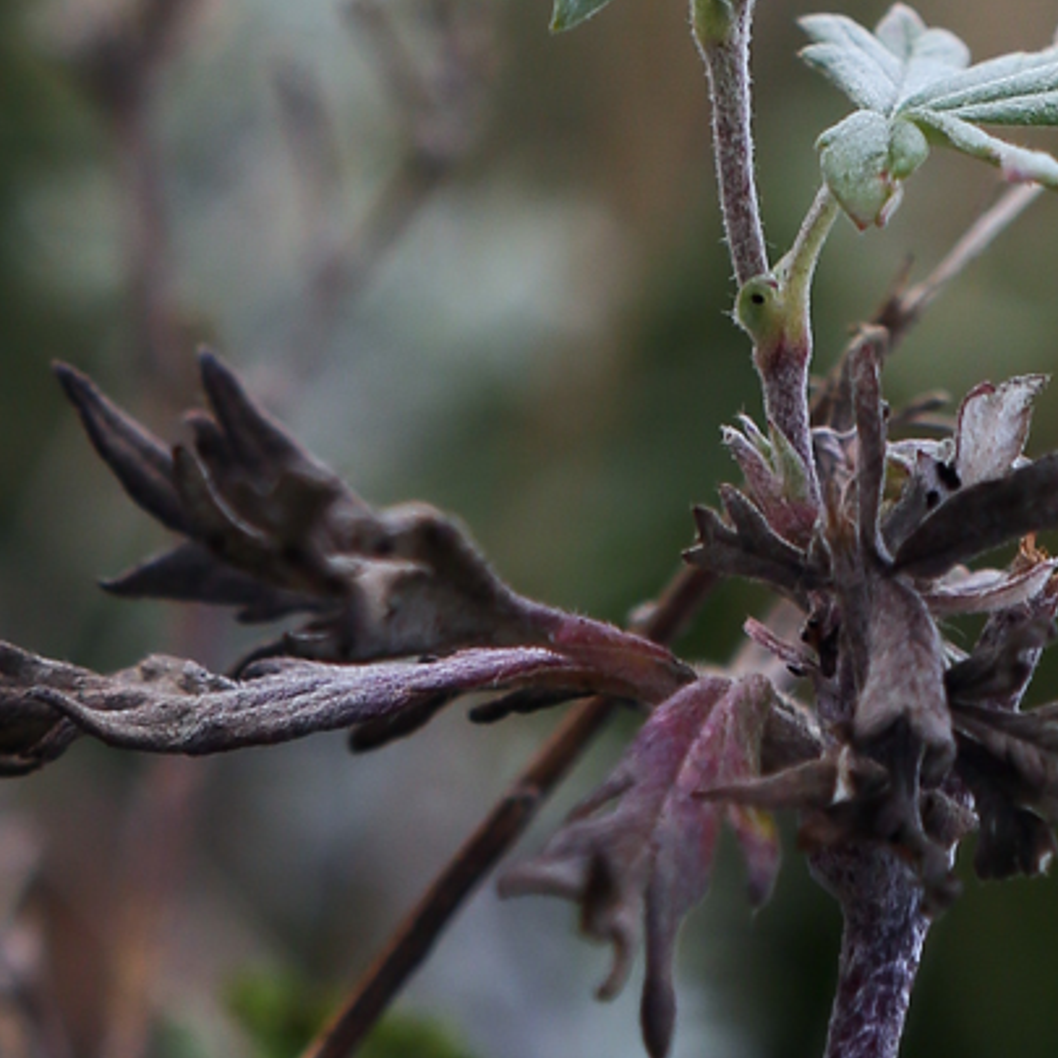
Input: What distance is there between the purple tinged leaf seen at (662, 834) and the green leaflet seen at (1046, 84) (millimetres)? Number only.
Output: 37
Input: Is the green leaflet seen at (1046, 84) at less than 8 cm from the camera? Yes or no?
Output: No.
